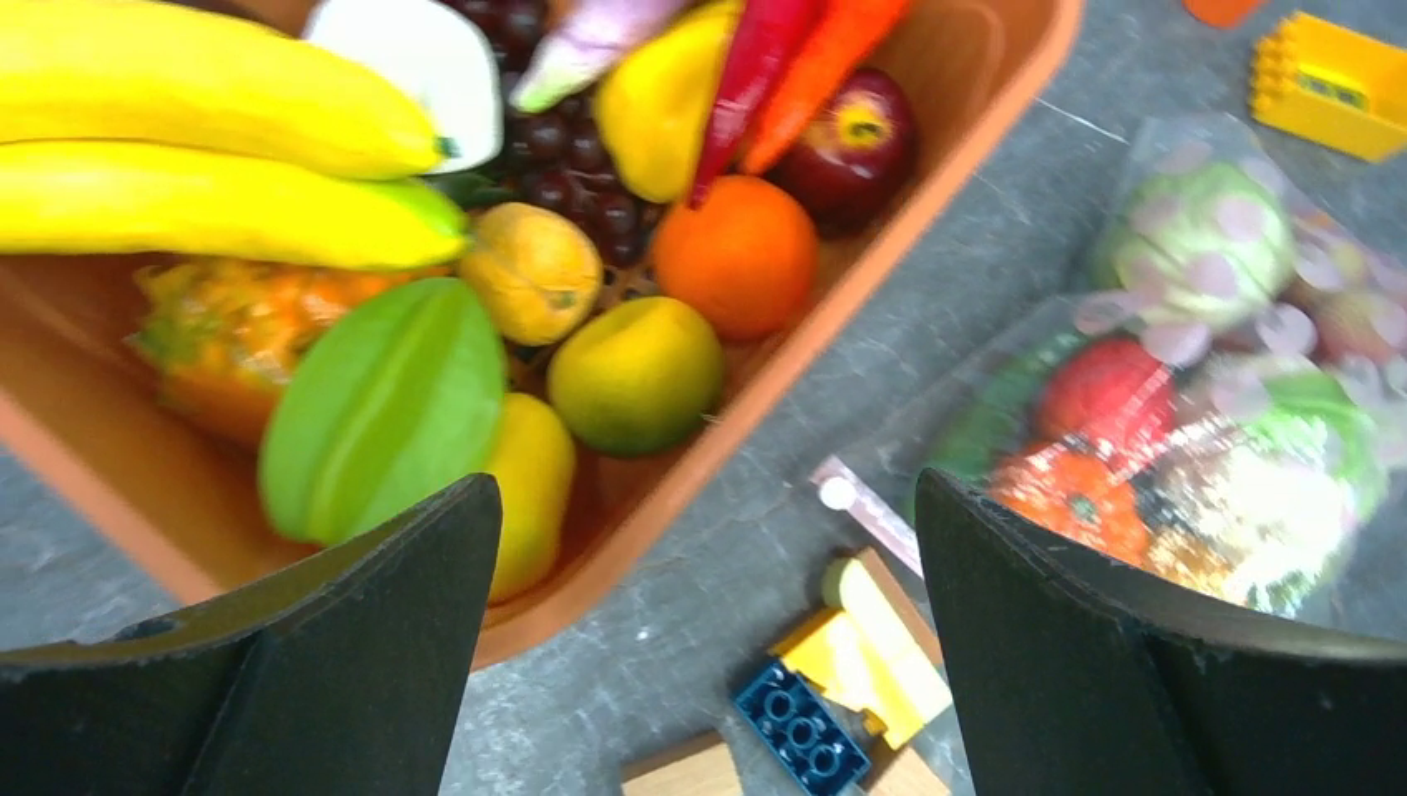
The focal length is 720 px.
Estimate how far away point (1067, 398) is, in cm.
36.1
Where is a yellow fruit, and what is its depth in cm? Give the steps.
Pixel: (530, 266)
Endpoints: (493, 209), (573, 327)
Size in pixels = √((573 - 493)² + (327 - 209)²) = 143 px
Real size ≈ 6.0 cm
Distance from the camera = focal length · real size / size in pixels = 720 · 6.0 / 143 = 30.2 cm
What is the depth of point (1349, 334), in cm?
32.4
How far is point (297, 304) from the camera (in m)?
0.241
